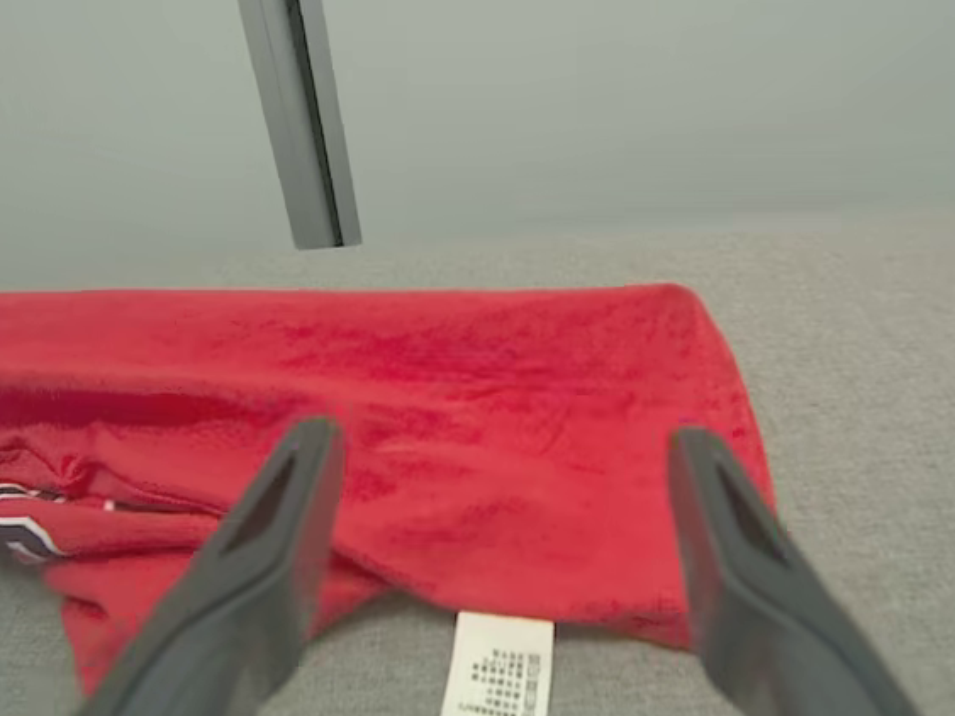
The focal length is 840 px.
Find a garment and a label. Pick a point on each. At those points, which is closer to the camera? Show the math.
Garment: pixel (60, 423), depth ~ 24.5 cm
Label: pixel (504, 643), depth ~ 21.0 cm
Comparison: 21.0 < 24.5
Closer to the camera: label
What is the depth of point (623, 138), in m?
0.723
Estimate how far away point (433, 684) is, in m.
0.207
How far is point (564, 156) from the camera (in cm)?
73.2
